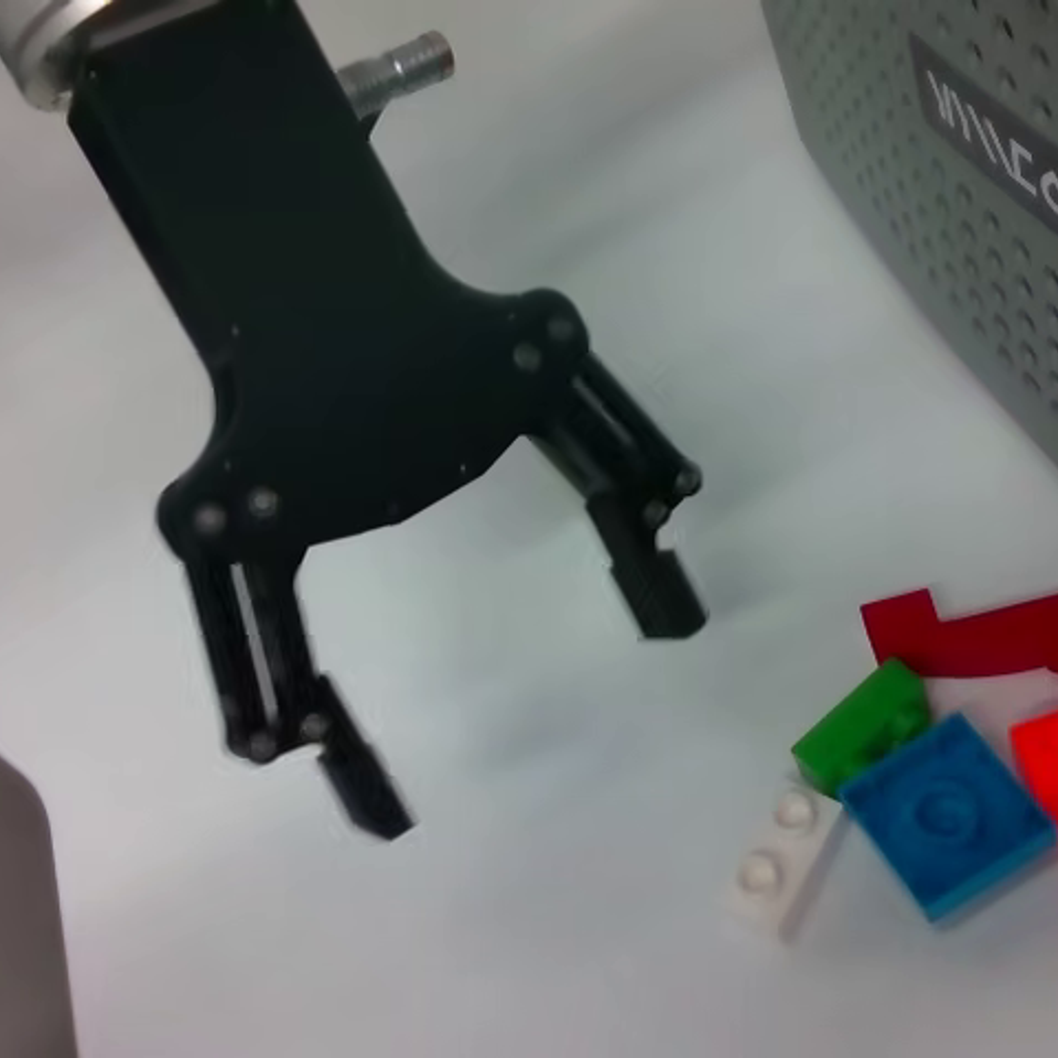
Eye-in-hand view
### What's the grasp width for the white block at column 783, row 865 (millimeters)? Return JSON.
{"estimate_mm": 15}

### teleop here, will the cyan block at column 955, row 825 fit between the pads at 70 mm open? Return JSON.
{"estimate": true}

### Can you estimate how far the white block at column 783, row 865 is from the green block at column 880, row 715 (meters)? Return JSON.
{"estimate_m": 0.039}

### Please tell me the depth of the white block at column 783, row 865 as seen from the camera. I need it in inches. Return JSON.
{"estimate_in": 11.5}

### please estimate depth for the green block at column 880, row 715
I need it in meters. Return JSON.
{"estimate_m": 0.292}

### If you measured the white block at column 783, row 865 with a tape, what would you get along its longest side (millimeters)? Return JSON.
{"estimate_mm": 31}

